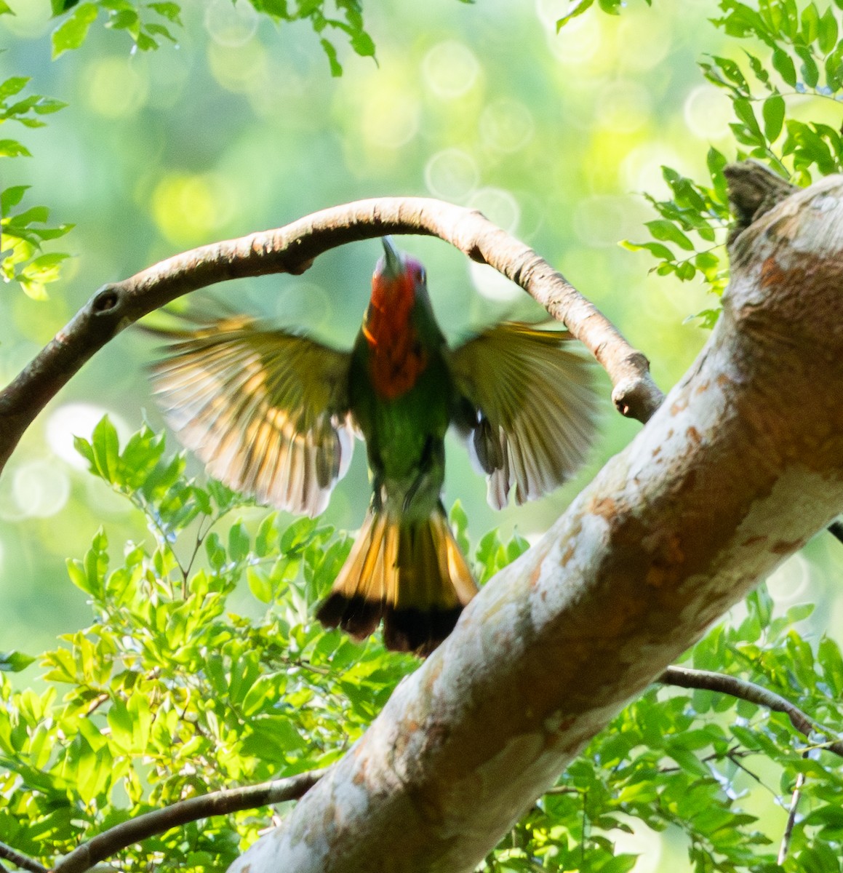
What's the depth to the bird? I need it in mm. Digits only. 1135
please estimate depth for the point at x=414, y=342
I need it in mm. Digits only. 1115
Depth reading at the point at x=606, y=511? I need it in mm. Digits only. 656
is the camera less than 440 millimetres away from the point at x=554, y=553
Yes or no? no
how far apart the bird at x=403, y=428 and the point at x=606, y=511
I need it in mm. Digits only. 490
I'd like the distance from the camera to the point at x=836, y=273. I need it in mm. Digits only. 611
